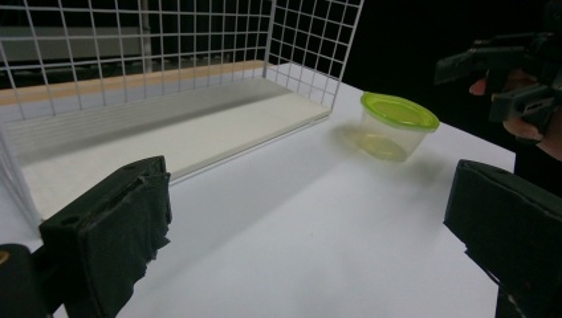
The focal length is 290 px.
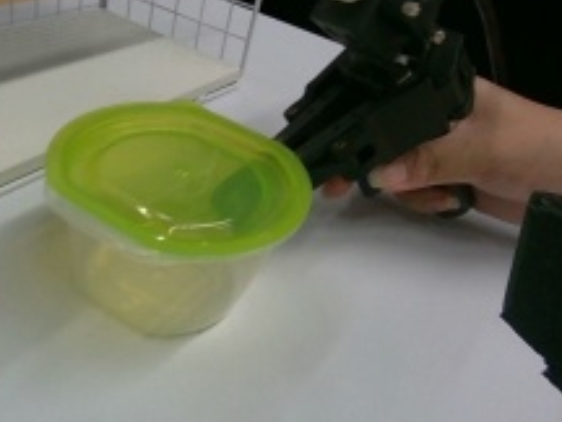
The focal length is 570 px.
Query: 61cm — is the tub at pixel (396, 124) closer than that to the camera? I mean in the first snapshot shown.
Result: Yep
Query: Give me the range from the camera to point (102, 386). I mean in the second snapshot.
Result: 20.3cm
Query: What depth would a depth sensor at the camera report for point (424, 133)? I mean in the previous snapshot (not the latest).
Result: 35.5cm
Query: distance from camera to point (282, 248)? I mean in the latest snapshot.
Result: 30.2cm
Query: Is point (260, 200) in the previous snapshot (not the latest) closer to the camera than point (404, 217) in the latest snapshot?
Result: Yep
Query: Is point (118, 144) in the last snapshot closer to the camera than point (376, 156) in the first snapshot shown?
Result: Yep
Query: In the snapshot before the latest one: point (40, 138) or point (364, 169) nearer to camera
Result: Point (40, 138)
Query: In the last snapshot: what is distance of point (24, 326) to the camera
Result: 21.3cm
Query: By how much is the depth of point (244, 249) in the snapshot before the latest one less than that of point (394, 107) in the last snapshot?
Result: 4.3cm
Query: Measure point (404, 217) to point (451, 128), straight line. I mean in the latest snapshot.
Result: 8.2cm
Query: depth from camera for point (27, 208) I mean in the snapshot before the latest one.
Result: 19.7cm
